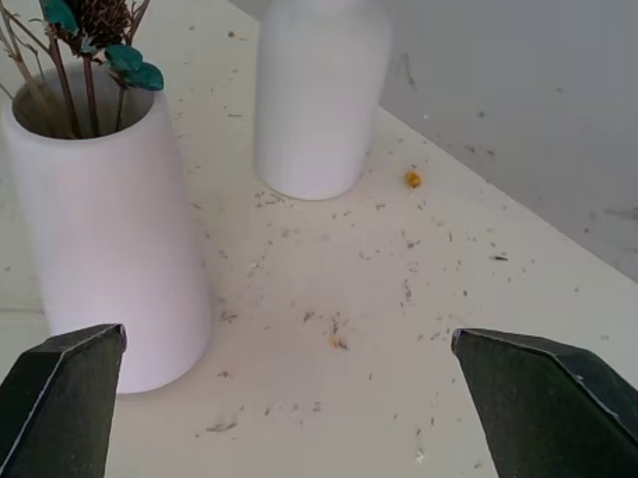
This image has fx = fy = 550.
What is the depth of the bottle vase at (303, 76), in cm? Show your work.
Real size ≈ 7.8 cm
Opposite edges: (256, 75), (385, 78)
Apparent size = √((385 - 256)² + (78 - 75)²) = 129 px
Distance from the camera = focal length × real size / apparent size = 550 × 7.8 / 129 = 33.3 cm
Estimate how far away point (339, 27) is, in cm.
29.9
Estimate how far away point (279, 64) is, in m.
0.310
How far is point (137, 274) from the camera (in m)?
0.227
